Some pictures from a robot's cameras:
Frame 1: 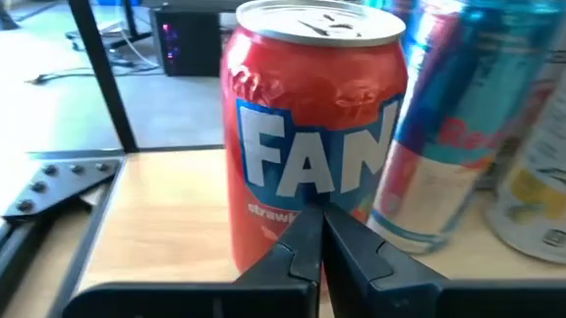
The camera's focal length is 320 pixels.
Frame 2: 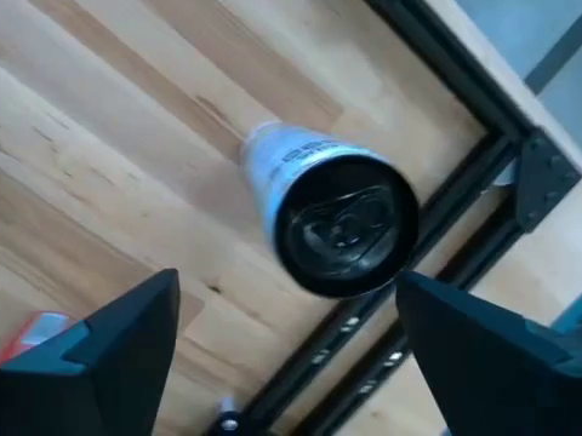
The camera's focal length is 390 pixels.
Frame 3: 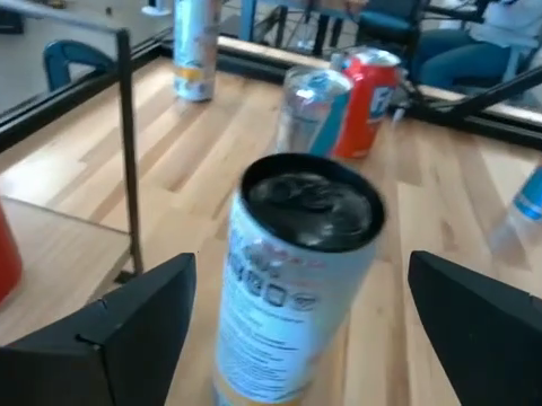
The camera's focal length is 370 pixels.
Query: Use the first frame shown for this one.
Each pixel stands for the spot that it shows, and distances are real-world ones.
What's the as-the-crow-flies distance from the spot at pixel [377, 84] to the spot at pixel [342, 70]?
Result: The distance of the spot at pixel [377, 84] from the spot at pixel [342, 70] is about 1.2 cm.
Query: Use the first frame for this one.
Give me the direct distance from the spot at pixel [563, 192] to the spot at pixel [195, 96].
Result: The estimated distance from the spot at pixel [195, 96] to the spot at pixel [563, 192] is 242.6 cm.
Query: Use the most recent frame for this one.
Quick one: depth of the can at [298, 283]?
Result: The image puts the can at [298, 283] at a depth of 12.0 cm.
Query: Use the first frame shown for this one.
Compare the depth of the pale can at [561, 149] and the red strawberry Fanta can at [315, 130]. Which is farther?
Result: As for the pale can at [561, 149] and the red strawberry Fanta can at [315, 130], the farther away is the pale can.
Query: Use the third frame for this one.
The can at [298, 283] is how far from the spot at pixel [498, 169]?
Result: A string stretched from the spot at pixel [498, 169] to the can at [298, 283] would measure 49.9 cm.
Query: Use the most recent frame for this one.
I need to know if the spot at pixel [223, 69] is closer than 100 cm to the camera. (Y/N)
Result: Y
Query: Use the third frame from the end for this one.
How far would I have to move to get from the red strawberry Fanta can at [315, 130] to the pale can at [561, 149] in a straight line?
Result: The red strawberry Fanta can at [315, 130] and the pale can at [561, 149] are 13.4 cm apart.
